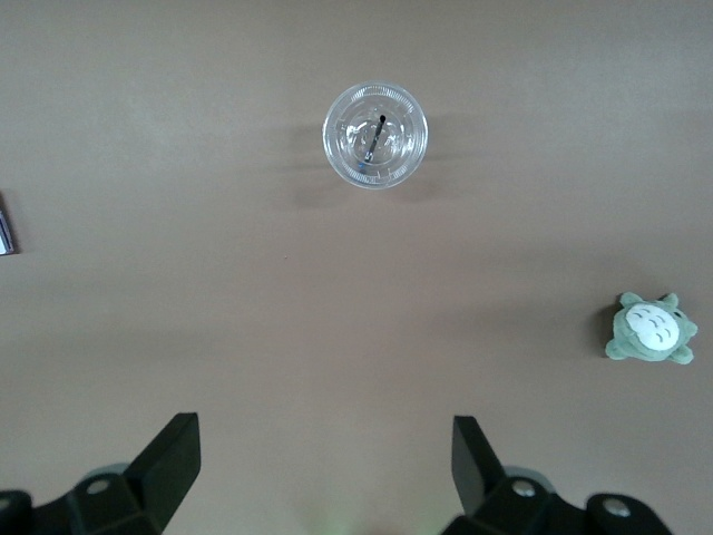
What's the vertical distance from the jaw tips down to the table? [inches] ~16.5 inches
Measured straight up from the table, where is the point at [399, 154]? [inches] ~5.5 inches
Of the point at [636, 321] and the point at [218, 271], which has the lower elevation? The point at [218, 271]
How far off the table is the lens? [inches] ~22.2 inches
